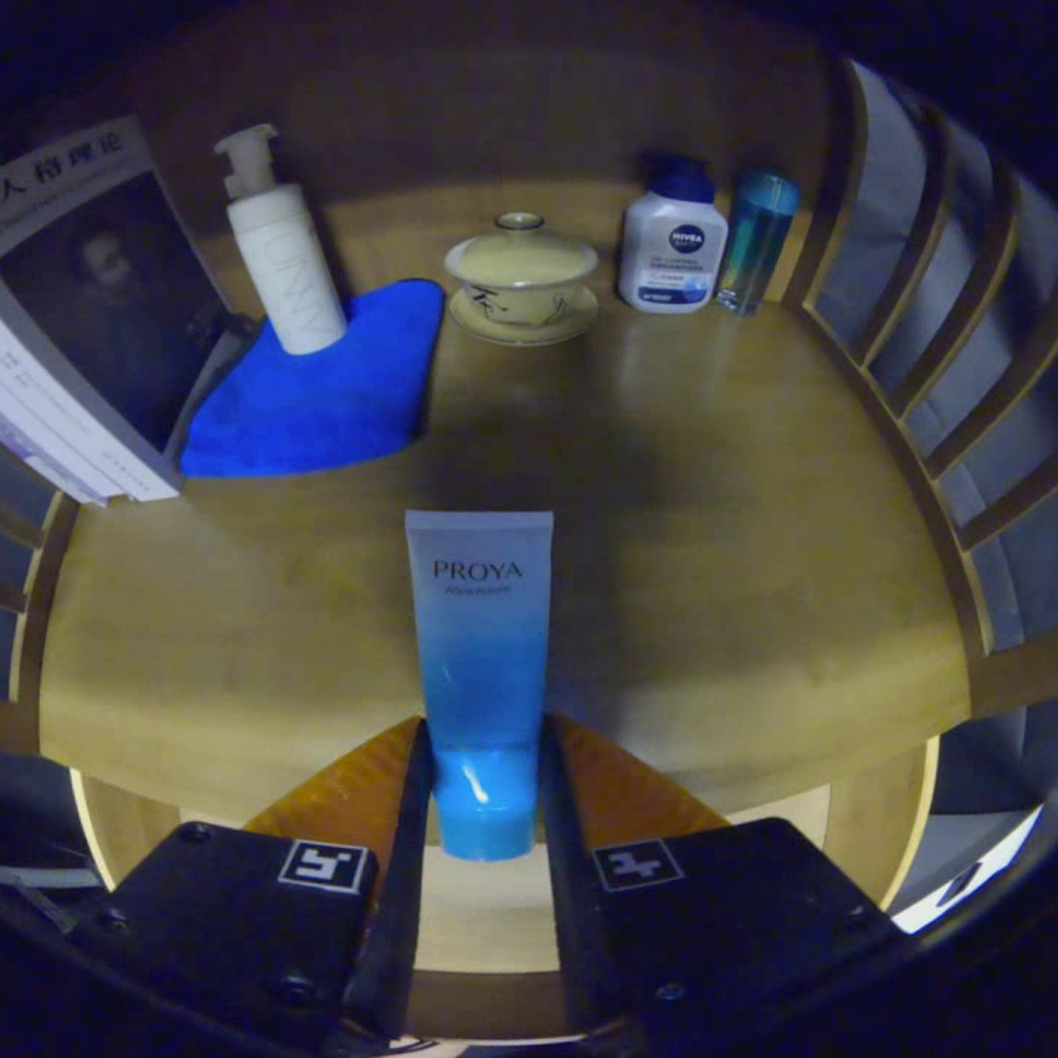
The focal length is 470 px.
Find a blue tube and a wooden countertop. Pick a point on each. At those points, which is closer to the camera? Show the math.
Blue tube: at (479, 661), depth ≈ 11.7 cm
Wooden countertop: at (742, 515), depth ≈ 19.4 cm
Depths: 11.7 < 19.4
Answer: blue tube
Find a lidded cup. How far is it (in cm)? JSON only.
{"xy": [519, 279], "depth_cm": 19.8}
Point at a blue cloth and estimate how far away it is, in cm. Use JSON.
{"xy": [324, 398], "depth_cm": 22.3}
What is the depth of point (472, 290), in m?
0.215
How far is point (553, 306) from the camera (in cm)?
21.9
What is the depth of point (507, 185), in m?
0.194
